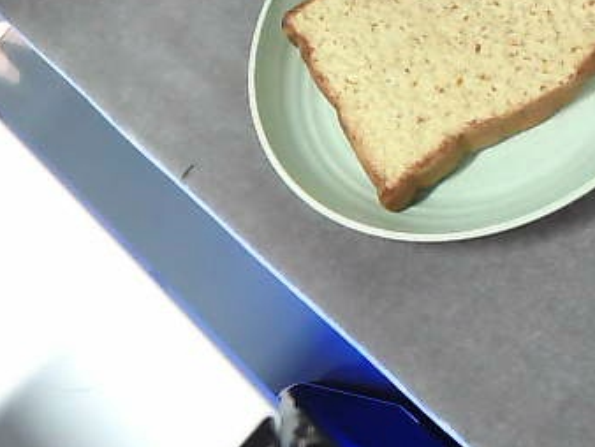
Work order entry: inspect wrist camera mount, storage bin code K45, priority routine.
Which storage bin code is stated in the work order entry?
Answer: K45
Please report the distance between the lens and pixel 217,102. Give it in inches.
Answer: 16.9 inches, roughly.
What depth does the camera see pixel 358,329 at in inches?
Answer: Approximately 13.9 inches.
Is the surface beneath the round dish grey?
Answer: Yes, it is grey.
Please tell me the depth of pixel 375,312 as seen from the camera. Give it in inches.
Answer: The depth is 13.9 inches.
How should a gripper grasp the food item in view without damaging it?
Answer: Gently, with light pressure.
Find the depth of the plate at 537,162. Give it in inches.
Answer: Estimated at 13.5 inches.
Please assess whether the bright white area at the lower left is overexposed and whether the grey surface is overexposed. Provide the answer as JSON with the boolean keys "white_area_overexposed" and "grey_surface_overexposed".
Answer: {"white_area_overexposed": true, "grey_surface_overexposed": false}
